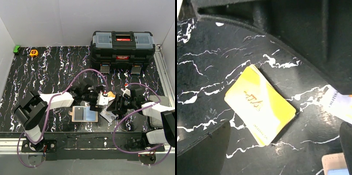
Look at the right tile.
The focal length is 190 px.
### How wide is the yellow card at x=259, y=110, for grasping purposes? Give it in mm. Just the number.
55

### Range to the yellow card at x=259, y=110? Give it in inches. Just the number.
8.6

